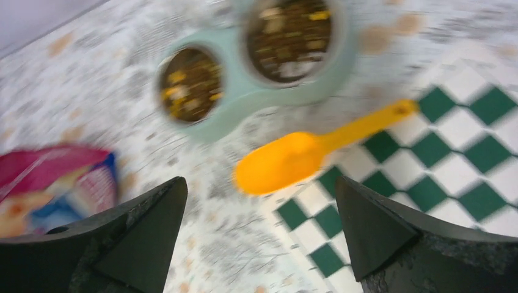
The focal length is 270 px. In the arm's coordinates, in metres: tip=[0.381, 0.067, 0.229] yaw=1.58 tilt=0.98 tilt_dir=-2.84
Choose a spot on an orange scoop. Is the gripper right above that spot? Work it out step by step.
Orange scoop: at (284, 161)
Spot straight below the gripper: (326, 170)
Gap right in the image ≈ -0.051 m
Gap up in the image ≈ 0.011 m
Image right, in the arm's axes = (cos(yaw), sin(yaw)) = (cos(1.58), sin(1.58)) = (-0.009, 1.000)
Image up, in the arm's axes = (-sin(yaw), cos(yaw)) = (-1.000, -0.009)
Move = gap right · image right + gap up · image up = -0.051 · (-0.009, 1.000) + 0.011 · (-1.000, -0.009) = (-0.011, -0.051) m
Goal = tip + move = (0.381, 0.067) + (-0.011, -0.051) = (0.370, 0.016) m
Length of the move = √((-0.011)² + (-0.051)²) = 0.052 m
Lined up (within 0.02 m)? 0.052 ≥ 0.02, so no
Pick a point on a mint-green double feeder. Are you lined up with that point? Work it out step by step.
Mint-green double feeder: at (254, 91)
Spot straight below the gripper: (326, 170)
Gap right in the image ≈ -0.079 m
Gap up in the image ≈ 0.100 m
Image right, in the arm's axes = (cos(yaw), sin(yaw)) = (cos(1.58), sin(1.58)) = (-0.009, 1.000)
Image up, in the arm's axes = (-sin(yaw), cos(yaw)) = (-1.000, -0.009)
Move = gap right · image right + gap up · image up = -0.079 · (-0.009, 1.000) + 0.100 · (-1.000, -0.009) = (-0.099, -0.080) m
Goal = tip + move = (0.381, 0.067) + (-0.099, -0.080) = (0.282, -0.013) m
Length of the move = √((-0.099)² + (-0.080)²) = 0.127 m
Lined up (within 0.02 m)? 0.127 ≥ 0.02, so no
